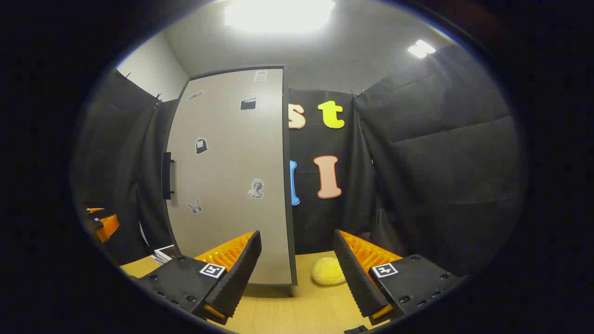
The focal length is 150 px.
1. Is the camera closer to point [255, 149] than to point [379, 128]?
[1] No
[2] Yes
[2]
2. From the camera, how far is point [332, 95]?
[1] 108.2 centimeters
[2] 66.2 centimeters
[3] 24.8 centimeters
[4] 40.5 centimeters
[1]
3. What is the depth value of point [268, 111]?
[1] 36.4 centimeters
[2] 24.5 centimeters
[1]
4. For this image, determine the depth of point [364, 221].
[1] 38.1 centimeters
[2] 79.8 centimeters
[2]
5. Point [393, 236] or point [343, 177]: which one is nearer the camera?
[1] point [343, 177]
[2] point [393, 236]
[2]
